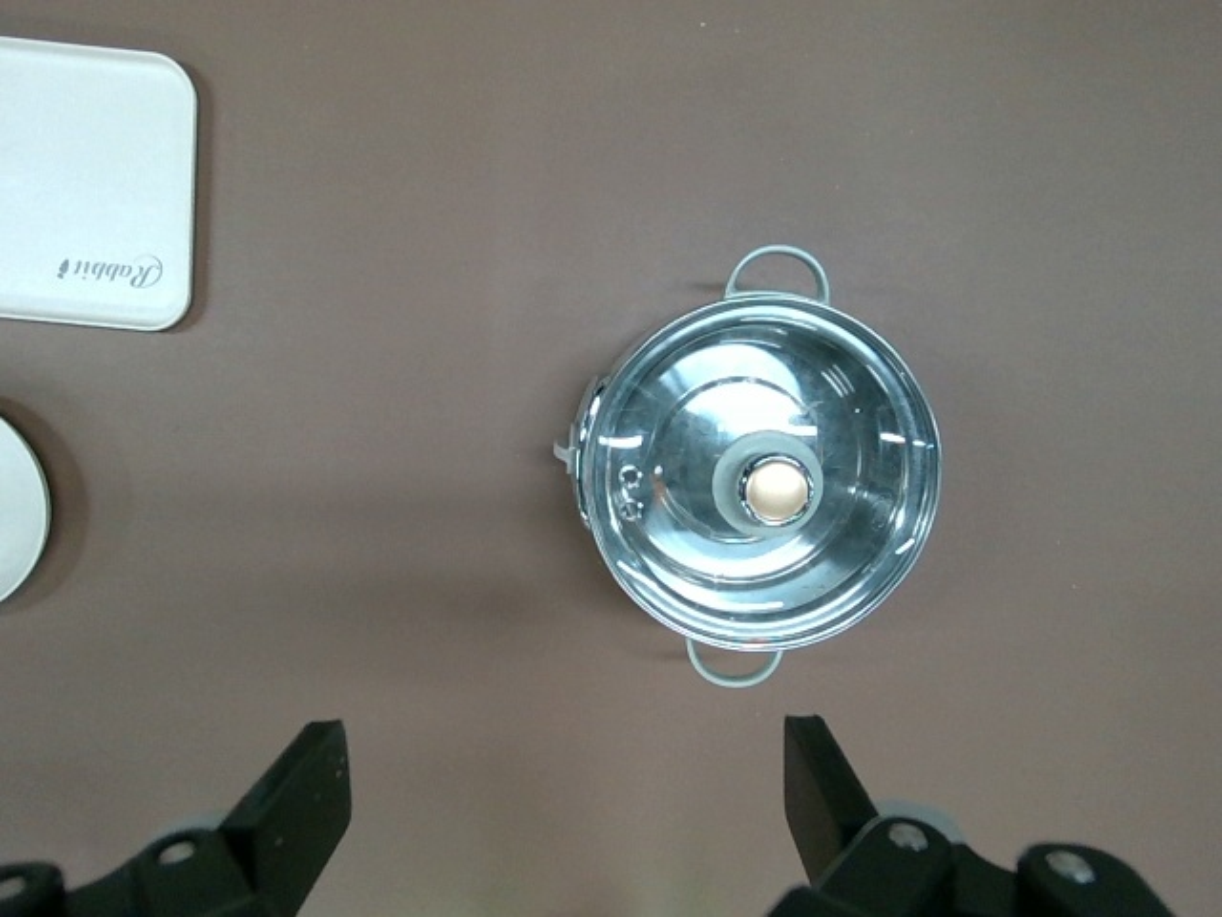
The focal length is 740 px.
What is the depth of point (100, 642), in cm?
65.1
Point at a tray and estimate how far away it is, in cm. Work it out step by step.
Position in the image: (86, 115)
Edge pixels: (99, 48), (99, 325)
Size in pixels = 325 − 48 = 277 px
True size ≈ 22.1 cm
Distance from the camera = focal length × true size / size in pixels = 740 × 22.1 / 277 = 59.0 cm
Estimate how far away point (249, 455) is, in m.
0.632
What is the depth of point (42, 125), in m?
0.598
